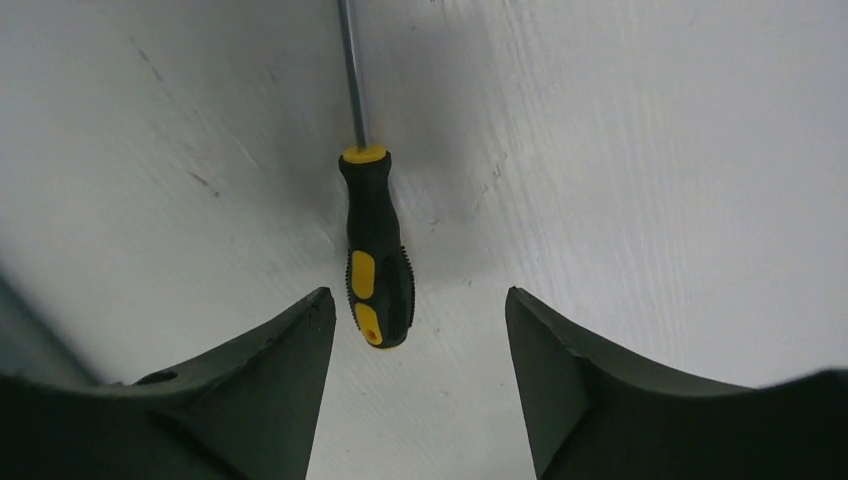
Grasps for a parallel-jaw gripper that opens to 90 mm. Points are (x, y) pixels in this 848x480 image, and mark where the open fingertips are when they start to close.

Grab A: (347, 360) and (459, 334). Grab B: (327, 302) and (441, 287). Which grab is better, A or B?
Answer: B

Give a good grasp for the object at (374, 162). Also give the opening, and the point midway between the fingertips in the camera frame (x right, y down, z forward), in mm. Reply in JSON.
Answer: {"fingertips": [[319, 245], [439, 240]], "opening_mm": 46, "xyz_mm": [-17, 0, 168]}

